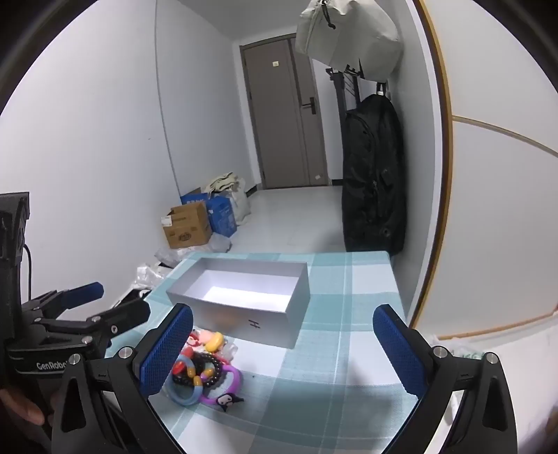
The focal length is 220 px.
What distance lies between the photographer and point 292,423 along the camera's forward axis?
149mm

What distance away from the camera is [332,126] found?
2145 mm

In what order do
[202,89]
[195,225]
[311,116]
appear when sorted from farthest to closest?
[311,116] → [202,89] → [195,225]

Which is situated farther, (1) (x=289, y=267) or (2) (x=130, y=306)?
(1) (x=289, y=267)

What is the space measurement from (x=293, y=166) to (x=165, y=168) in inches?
64.20

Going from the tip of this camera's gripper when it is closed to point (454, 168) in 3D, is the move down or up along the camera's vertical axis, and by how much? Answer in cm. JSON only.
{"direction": "up", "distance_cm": 16.2}

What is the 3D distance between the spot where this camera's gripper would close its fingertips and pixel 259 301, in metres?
0.199

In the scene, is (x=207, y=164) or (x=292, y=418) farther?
(x=207, y=164)

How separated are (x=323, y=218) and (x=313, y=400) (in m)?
1.544

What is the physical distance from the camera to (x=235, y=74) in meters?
1.976

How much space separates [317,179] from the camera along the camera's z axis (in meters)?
2.515

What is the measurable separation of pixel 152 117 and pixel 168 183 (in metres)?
0.480

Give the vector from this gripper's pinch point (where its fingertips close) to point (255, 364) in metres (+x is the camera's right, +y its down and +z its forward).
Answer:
(-0.034, 0.105, 0.090)

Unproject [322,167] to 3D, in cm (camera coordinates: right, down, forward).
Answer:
(45.2, -88.9, 242.7)

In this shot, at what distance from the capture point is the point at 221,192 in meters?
1.546

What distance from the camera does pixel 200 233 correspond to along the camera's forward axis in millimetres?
1204

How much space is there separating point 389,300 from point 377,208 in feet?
0.854

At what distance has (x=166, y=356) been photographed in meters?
0.070

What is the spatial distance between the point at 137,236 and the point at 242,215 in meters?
0.917

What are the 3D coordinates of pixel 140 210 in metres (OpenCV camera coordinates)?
(-0.846, -0.188, 1.054)

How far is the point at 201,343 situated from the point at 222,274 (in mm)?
132

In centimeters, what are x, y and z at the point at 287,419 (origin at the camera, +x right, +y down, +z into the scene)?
(0.3, 16.8, 15.3)

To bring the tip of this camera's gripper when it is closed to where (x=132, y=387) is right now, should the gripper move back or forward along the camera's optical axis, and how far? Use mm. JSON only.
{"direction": "back", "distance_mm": 86}

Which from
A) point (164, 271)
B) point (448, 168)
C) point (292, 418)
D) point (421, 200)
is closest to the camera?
point (292, 418)

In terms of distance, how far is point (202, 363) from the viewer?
21.3 centimetres

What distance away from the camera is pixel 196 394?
0.172 m
